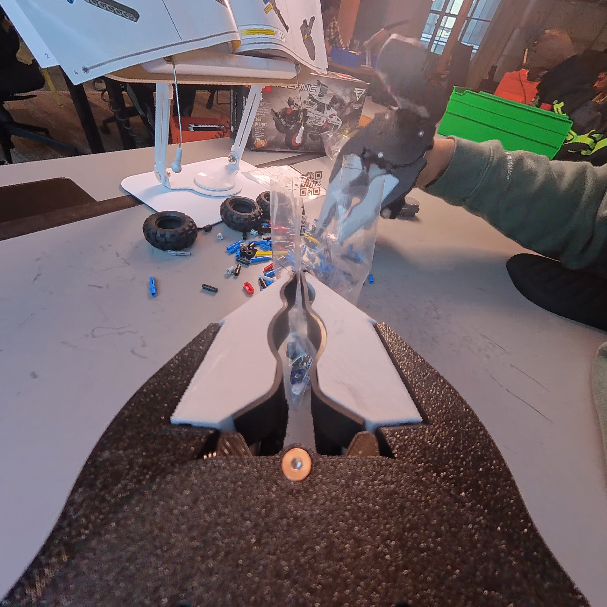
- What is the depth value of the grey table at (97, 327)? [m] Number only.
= 0.217
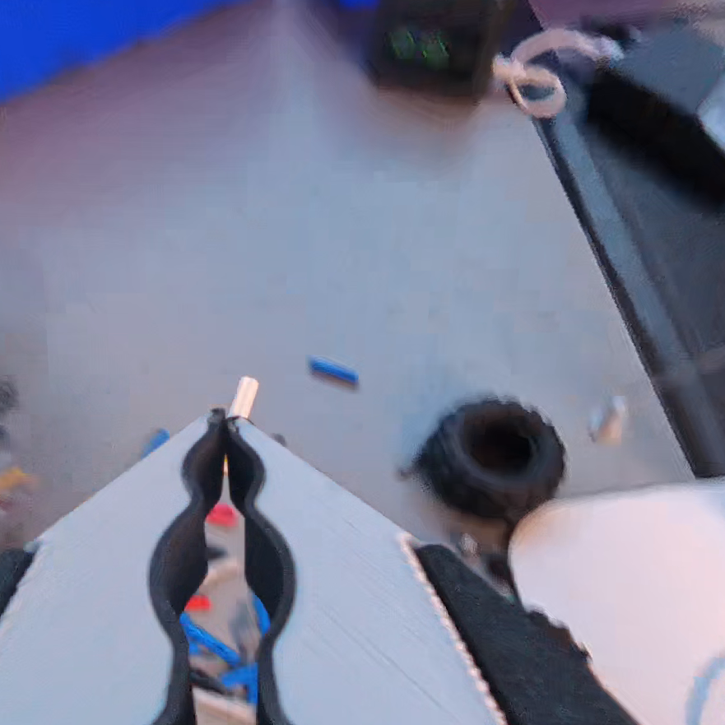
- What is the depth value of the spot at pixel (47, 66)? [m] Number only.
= 0.425
